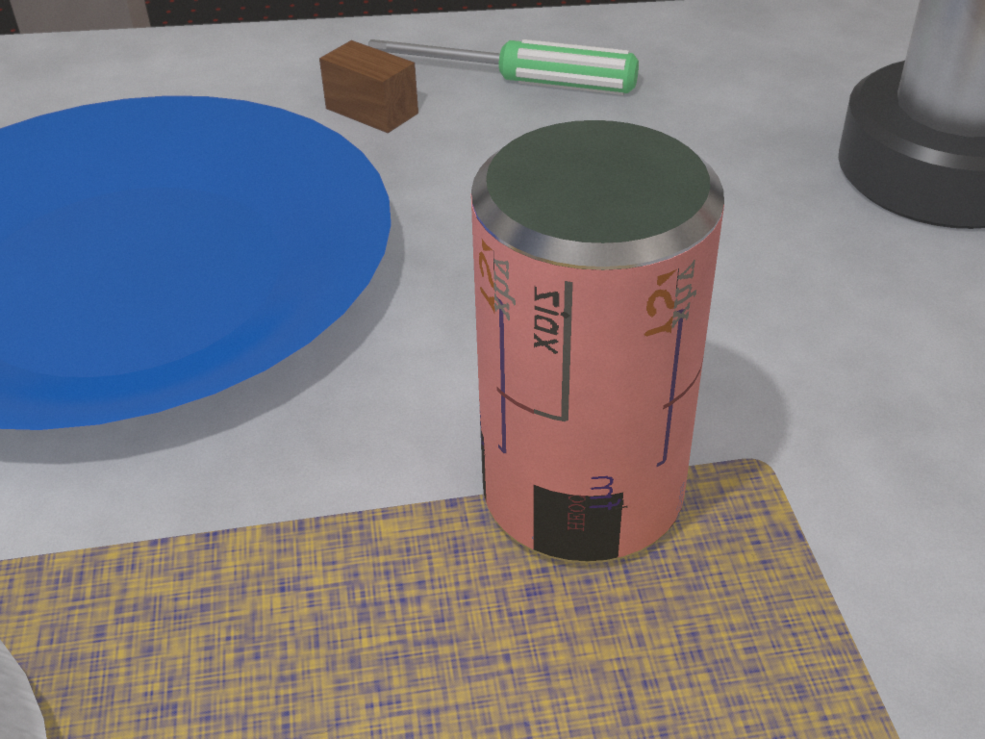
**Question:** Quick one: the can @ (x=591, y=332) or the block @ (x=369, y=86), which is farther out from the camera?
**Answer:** block

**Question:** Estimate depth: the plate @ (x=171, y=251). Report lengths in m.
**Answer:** 0.479

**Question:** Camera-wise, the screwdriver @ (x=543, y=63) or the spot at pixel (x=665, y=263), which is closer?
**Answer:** spot at pixel (x=665, y=263)

